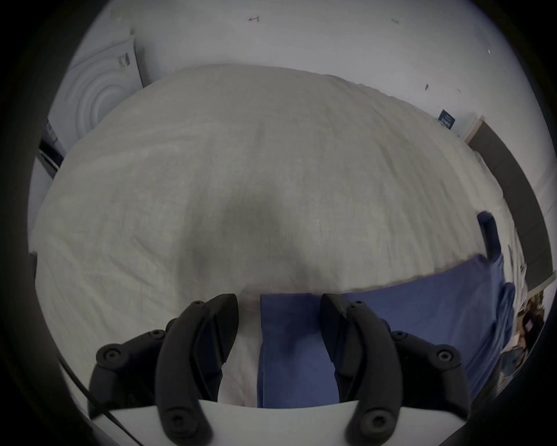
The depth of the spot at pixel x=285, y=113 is 230 mm.
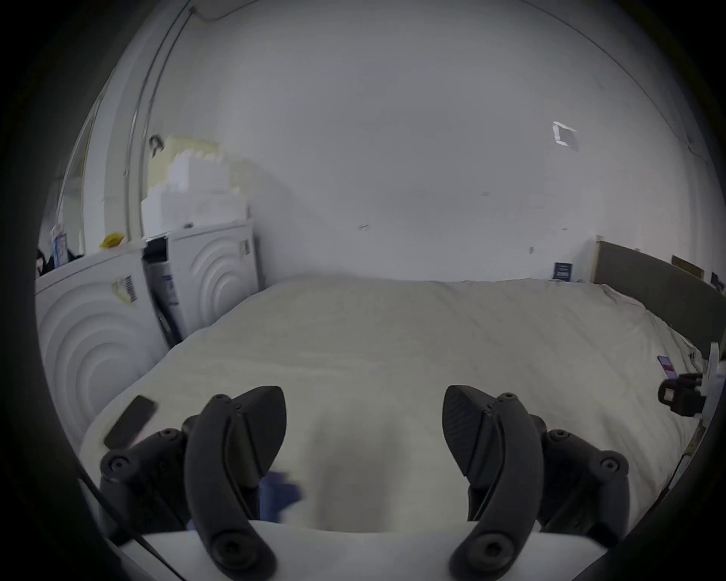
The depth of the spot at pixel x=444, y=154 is 897 mm.
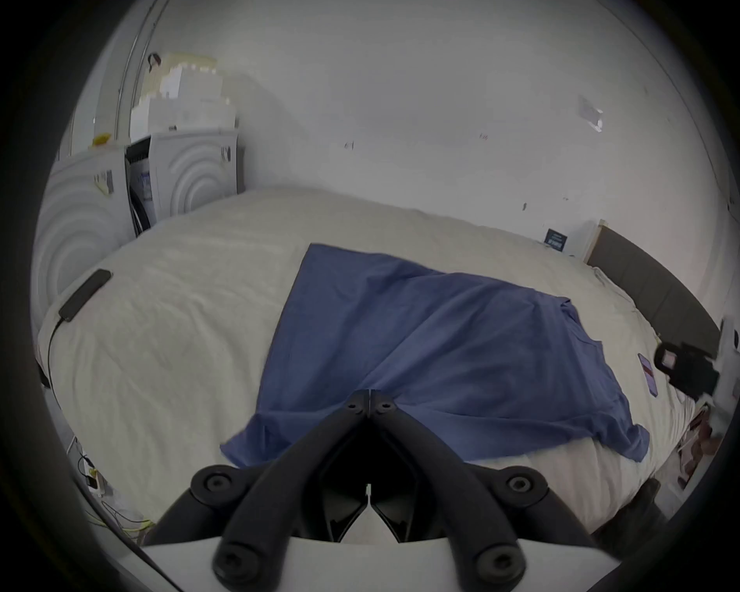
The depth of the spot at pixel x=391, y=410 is 87 mm.
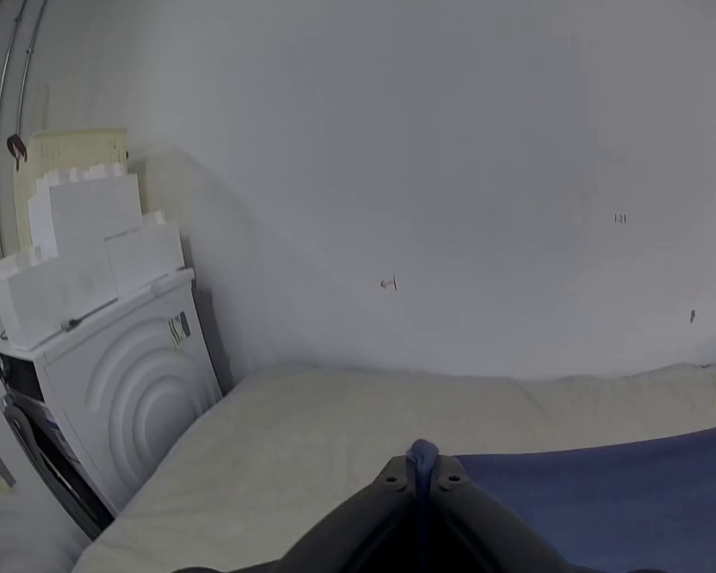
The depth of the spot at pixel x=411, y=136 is 782 mm.
